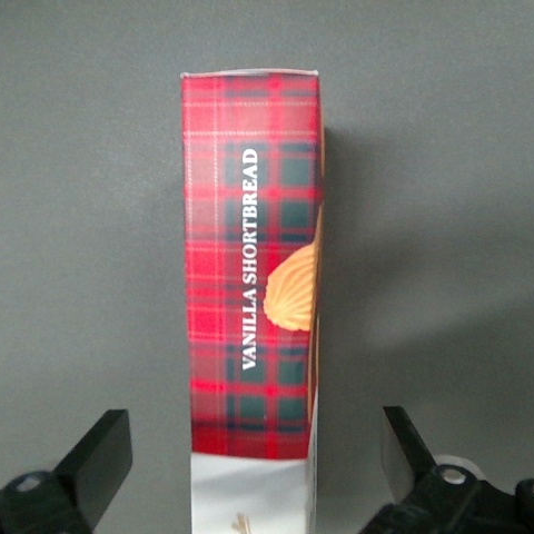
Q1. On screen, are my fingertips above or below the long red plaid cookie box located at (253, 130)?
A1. below

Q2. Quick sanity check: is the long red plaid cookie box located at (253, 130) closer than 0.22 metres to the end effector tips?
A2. yes

